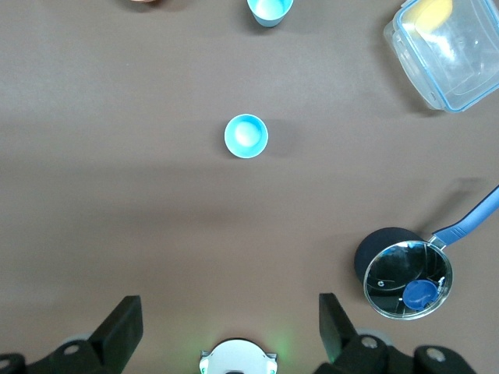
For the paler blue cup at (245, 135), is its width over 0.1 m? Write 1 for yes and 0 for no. 0
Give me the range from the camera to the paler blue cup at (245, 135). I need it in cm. roughly 59.2 cm
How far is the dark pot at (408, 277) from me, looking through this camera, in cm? roughly 59.6 cm
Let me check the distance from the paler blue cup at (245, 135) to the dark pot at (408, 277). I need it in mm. roughly 429 mm
